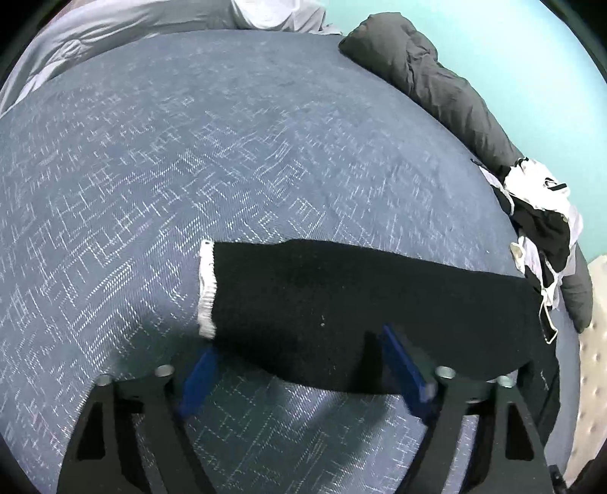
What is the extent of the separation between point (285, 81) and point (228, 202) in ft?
0.82

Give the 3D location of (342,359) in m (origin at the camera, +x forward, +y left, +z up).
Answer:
(0.117, -0.020, -0.054)

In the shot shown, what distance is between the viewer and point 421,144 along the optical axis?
0.36 metres

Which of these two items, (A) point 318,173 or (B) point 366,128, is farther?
(B) point 366,128

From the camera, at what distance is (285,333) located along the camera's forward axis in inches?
4.38

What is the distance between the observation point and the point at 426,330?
0.477 feet

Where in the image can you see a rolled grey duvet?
[436, 75]

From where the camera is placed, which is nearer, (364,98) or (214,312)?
(214,312)

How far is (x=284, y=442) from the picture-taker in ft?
0.29

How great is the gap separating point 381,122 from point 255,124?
0.775ft

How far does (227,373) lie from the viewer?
0.319 feet

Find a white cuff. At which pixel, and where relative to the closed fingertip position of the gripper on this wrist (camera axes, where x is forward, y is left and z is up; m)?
(206,289), offset (-0.026, 0.047, 0.020)

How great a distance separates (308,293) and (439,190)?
0.28m

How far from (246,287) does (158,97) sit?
21.3 cm

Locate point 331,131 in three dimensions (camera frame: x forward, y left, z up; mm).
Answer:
(231, -30, 140)

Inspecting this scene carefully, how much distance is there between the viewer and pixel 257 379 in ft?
0.33

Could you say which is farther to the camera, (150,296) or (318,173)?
(318,173)

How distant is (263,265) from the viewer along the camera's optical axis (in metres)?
0.12

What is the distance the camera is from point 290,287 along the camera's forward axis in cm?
12.1
